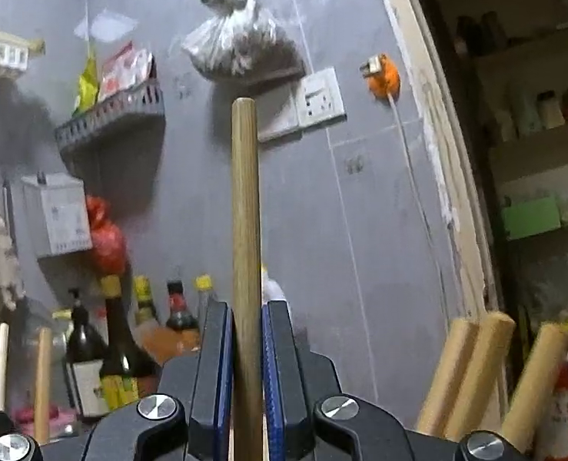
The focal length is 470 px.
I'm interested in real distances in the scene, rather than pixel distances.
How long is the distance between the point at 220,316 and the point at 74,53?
117.0 cm

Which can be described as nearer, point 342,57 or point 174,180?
point 342,57

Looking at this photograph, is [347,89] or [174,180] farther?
[174,180]

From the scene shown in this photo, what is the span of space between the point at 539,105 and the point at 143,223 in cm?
164.3

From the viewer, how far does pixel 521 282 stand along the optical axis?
1.77 m

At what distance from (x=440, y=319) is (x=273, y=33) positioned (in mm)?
540

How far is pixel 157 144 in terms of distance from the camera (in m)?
0.97

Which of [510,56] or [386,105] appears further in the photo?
[510,56]

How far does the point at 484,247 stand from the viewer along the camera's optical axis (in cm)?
71.2

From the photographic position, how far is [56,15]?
3.336ft

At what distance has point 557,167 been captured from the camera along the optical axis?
172.4 cm

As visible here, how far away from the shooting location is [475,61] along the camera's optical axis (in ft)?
5.97

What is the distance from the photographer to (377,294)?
749 millimetres

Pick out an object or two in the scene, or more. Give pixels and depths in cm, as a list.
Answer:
- open doorway (551,63): 169.4 cm
- thicker brown wooden stick (245,203): 13.5 cm

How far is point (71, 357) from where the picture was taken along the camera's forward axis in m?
0.80

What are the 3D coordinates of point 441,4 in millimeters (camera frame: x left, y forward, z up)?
(-742, 1898, 1006)

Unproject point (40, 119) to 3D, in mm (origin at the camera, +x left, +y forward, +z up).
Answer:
(547, 944, 246)

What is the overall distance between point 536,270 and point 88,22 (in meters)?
1.82
